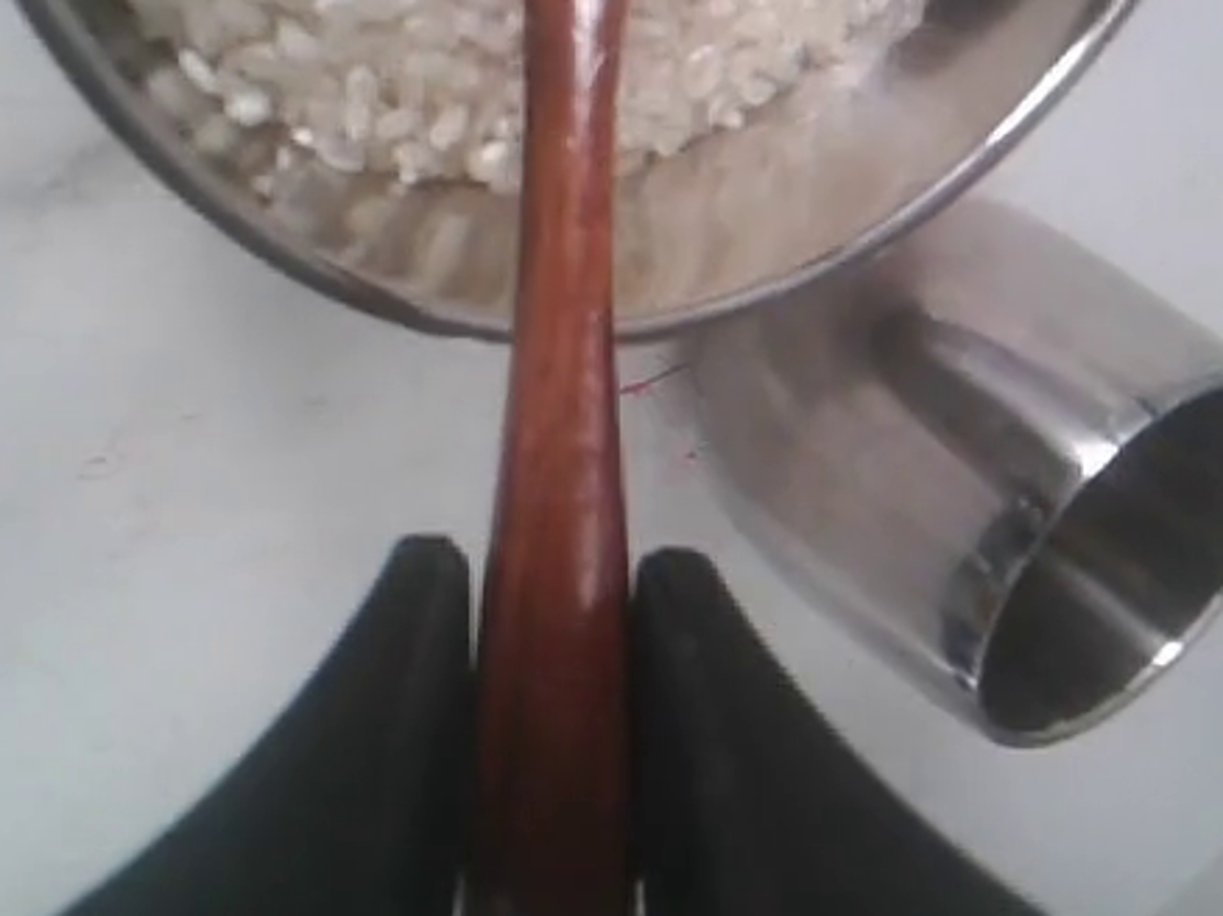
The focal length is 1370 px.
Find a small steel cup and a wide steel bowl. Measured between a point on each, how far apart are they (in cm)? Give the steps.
Small steel cup: pixel (1014, 470), depth ≈ 19.2 cm
Wide steel bowl: pixel (791, 196), depth ≈ 15.7 cm
Offset across the image ≈ 5.1 cm
Depth offset = 19.2 − 15.7 = 3.5 cm
Total distance = √(offset across the image² + depth offset²) = √(5.1² + 3.5²) = 6.2 cm
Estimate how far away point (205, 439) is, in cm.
20.4
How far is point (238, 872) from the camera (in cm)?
7.2
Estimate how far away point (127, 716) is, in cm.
22.0
